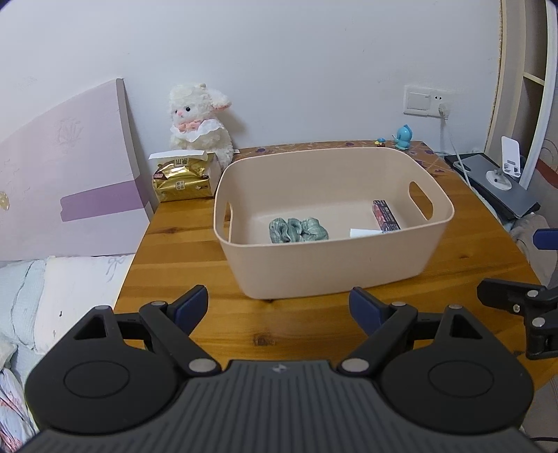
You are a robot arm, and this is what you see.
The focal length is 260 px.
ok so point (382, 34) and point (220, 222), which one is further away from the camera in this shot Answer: It's point (382, 34).
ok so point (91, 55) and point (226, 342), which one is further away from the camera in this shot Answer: It's point (91, 55).
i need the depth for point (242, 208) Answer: 43.7 cm.
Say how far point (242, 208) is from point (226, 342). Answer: 22.4 cm or so.
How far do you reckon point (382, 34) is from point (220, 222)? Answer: roughly 63.9 cm
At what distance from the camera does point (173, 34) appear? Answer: Its depth is about 48.3 cm.
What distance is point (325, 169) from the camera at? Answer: Around 42.3 cm.
